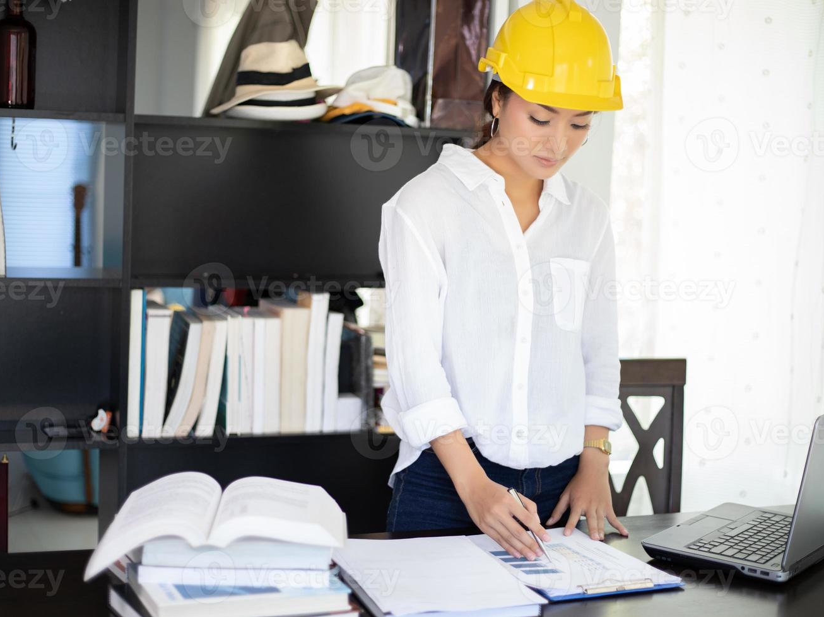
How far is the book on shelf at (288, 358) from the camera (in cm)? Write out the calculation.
Endpoints: (285, 302), (285, 433)
Real span ≈ 36.9 cm
Apparent span = 433 - 302 = 131 px
Focal length ≈ 900 px
Distance = focal length * real span / apparent span = 900 * 36.9 / 131 = 253.5 cm
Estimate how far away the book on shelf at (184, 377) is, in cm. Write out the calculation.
Endpoints: (196, 318), (171, 436)
Real span ≈ 32.3 cm
Apparent span = sqrt((196 - 171)^2 + (436 - 318)^2) = 121 px
Distance = focal length * real span / apparent span = 900 * 32.3 / 121 = 240.2 cm
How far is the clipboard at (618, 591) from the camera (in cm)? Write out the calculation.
Endpoints: (543, 596), (683, 584)
Real span ≈ 19.0 cm
Apparent span = sqrt((683 - 543)^2 + (596 - 584)^2) = 141 px
Distance = focal length * real span / apparent span = 900 * 19.0 / 141 = 121.3 cm
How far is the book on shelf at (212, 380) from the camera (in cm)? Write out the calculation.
Endpoints: (224, 319), (203, 437)
Real span ≈ 32.6 cm
Apparent span = sqrt((224 - 203)^2 + (437 - 319)^2) = 120 px
Distance = focal length * real span / apparent span = 900 * 32.6 / 120 = 244.5 cm
